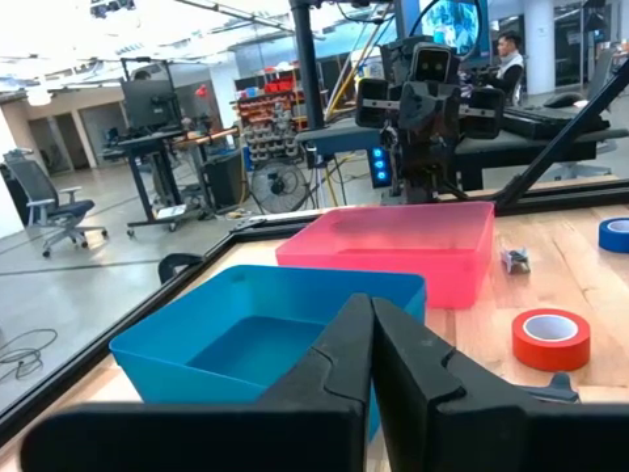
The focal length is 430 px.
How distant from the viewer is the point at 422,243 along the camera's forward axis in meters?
0.640

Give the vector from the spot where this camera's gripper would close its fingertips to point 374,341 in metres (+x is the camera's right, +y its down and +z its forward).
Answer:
(-0.002, 0.001, -0.024)

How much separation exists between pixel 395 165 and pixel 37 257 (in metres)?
5.033

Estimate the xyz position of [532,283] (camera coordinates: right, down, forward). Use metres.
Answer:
(0.252, 0.055, 0.478)

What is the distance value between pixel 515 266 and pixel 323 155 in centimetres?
73.4

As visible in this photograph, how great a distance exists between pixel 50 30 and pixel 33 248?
2.421m

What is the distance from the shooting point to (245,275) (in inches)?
20.67

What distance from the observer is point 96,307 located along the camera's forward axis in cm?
305.6

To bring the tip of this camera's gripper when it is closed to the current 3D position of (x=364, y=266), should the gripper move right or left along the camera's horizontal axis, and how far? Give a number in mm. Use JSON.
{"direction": "right", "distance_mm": 44}

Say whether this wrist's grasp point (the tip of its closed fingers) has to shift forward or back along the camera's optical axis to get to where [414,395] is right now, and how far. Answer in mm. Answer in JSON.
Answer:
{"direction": "back", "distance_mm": 43}

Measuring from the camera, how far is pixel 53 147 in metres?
5.494

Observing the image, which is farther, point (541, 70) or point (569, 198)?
point (541, 70)

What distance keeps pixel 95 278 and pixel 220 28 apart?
2.875m

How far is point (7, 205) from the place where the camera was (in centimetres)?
528.2

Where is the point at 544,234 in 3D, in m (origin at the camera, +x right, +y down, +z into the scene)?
(0.336, -0.003, 0.604)

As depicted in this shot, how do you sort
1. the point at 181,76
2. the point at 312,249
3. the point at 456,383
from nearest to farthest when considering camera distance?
the point at 456,383 → the point at 312,249 → the point at 181,76

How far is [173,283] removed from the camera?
0.662 m

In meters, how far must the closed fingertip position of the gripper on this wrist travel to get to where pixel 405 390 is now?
0.038

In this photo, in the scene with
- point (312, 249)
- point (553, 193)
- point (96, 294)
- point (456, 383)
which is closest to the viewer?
point (456, 383)

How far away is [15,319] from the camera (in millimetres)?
3157

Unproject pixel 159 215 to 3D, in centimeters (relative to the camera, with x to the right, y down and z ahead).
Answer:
(-170.8, -22.3, 475.6)

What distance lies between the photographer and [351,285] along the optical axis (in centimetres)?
44.3

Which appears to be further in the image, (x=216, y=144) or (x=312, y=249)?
(x=216, y=144)

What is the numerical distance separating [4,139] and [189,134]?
101.65 inches

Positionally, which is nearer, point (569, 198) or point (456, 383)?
point (456, 383)

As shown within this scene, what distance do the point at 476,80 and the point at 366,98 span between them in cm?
15.1

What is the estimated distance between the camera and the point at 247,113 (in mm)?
4221
